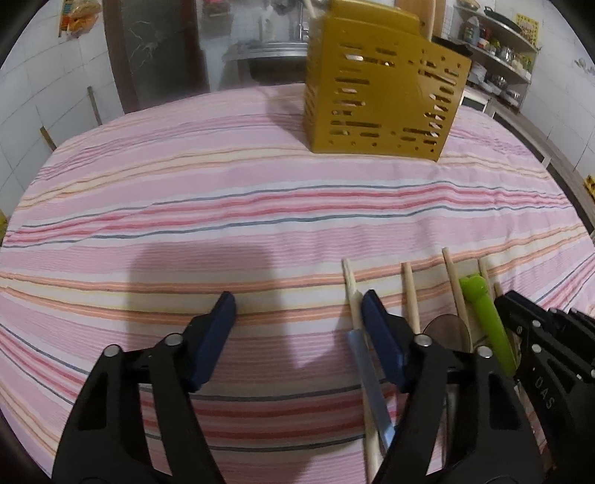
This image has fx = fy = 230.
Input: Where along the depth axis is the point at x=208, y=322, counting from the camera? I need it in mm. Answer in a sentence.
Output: The depth is 83 millimetres.
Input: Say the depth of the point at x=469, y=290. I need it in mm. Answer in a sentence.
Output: The depth is 119 millimetres.
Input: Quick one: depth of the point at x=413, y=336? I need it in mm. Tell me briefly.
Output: Looks like 75 millimetres.
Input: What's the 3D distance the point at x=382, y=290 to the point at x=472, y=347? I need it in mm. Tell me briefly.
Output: roughly 74 millimetres
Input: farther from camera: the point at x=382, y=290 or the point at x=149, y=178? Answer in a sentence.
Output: The point at x=149, y=178 is further away.
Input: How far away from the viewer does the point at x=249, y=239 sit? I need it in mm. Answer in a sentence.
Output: Its depth is about 145 millimetres.
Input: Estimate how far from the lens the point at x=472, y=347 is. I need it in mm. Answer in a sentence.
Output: The camera is 98 millimetres from the point at x=472, y=347.
